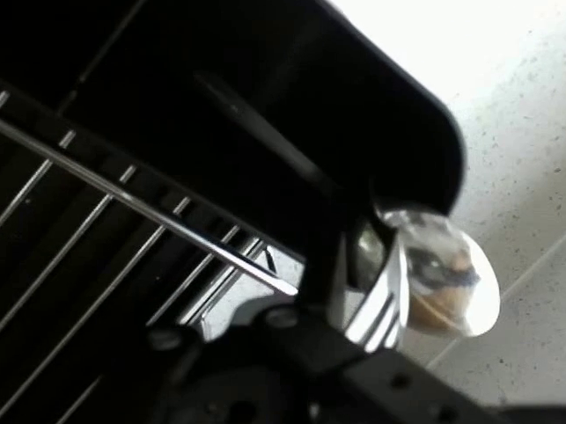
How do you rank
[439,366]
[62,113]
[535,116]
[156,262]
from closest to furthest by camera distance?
1. [62,113]
2. [156,262]
3. [535,116]
4. [439,366]

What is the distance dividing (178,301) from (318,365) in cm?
21.8

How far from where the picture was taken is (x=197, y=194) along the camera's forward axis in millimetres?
168

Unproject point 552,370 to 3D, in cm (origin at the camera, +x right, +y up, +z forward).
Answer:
(17.1, -10.2, 39.5)

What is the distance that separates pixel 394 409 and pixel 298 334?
0.099 ft

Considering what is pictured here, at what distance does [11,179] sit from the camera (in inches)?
10.64

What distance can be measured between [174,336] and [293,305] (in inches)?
0.84

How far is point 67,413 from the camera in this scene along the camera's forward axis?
332 mm

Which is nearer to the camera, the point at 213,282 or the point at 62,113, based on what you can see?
the point at 62,113

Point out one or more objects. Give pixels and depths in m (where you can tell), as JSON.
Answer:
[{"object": "fork", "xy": [377, 314]}, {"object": "black holder", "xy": [340, 86], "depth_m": 0.165}]

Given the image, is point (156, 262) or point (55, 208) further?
point (156, 262)

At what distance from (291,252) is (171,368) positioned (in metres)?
0.079

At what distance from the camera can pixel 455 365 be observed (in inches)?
18.05

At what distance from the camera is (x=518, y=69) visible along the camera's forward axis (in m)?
0.375

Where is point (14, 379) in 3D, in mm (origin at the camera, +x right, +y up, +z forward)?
(-117, -74, 316)

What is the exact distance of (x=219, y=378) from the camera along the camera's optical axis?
11.4 cm

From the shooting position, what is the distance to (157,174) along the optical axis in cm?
16.5

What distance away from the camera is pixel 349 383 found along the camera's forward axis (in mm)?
90
